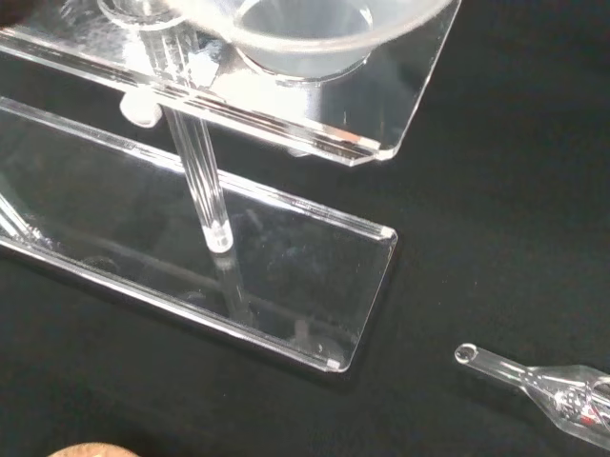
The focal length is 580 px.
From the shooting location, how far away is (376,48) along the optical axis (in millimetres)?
180

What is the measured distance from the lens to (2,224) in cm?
36.3

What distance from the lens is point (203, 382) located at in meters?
0.32

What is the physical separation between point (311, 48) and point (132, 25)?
63mm

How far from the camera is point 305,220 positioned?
1.190 feet

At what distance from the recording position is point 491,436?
0.987 ft

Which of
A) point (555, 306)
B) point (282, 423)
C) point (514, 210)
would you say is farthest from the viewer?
point (514, 210)

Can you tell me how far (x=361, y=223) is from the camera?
1.186 ft

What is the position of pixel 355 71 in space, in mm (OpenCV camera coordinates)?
(15, -48, 175)

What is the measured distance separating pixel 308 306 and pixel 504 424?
120 mm

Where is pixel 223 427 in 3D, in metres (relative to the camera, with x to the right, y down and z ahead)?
(-0.044, 0.103, 0.304)

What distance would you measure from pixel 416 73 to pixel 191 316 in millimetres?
210

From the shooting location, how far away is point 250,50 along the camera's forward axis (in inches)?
6.94

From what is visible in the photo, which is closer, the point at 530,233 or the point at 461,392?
the point at 461,392

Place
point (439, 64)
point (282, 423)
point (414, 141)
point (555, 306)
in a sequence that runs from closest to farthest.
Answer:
point (282, 423)
point (555, 306)
point (414, 141)
point (439, 64)

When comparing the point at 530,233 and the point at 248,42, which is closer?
the point at 248,42

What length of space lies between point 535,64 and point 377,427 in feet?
0.94

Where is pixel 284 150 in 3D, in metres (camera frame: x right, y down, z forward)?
(-0.016, -0.053, 0.390)

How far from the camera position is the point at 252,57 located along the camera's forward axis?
0.581 feet

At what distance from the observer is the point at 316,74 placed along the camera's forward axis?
174 mm

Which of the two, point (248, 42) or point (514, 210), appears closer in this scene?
point (248, 42)

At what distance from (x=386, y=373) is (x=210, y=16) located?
0.21 m

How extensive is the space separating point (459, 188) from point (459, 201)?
10 mm
